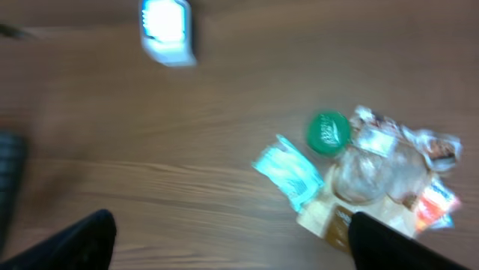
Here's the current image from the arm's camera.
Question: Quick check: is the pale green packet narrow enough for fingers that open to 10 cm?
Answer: Yes

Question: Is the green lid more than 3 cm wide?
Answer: Yes

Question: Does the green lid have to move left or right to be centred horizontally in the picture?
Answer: left

